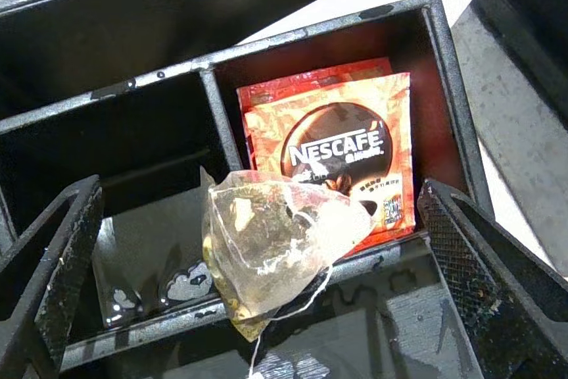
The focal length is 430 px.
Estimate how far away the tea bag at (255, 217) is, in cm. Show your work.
Physical size ≈ 4.1 cm
Opposite edges: (222, 182), (312, 280)
Size in the image = √((312 − 222)² + (280 − 182)²) = 133 px
Depth = focal length × physical size / size in the image = 430 × 4.1 / 133 = 13.3 cm
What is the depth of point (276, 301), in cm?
13.1
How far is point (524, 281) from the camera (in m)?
0.09
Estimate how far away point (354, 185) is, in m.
0.17
